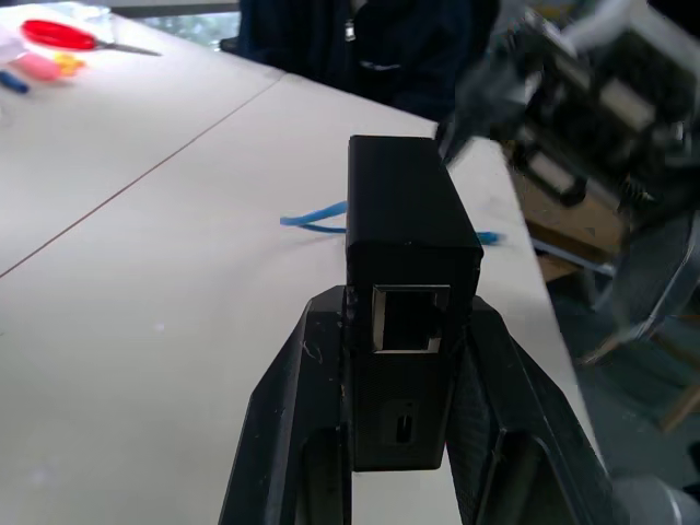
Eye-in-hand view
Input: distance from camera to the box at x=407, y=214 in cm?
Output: 7.6 cm
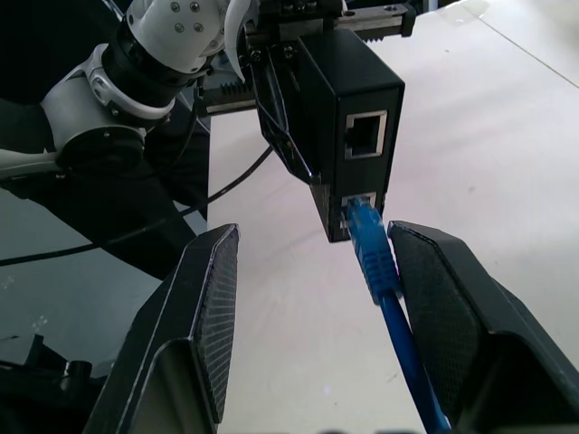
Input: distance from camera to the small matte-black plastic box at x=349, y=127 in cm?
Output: 10.4 cm
